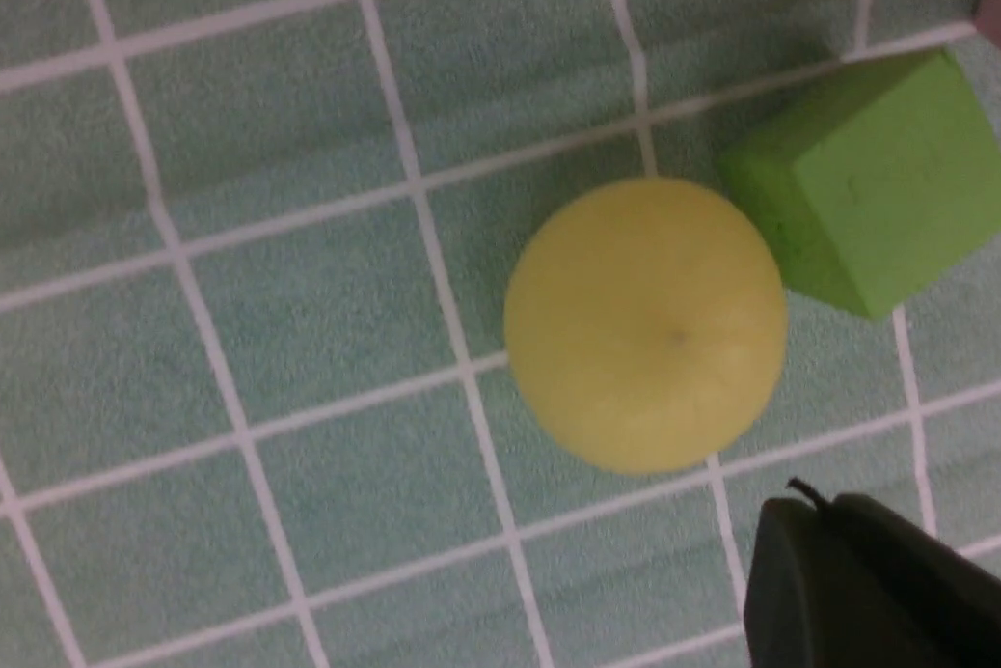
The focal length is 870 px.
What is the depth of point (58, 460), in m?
0.18
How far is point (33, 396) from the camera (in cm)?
17.4
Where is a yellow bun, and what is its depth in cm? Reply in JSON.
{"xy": [645, 324], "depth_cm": 14.9}
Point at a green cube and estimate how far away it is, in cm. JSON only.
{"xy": [871, 180], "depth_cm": 15.1}
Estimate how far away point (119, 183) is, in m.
0.17
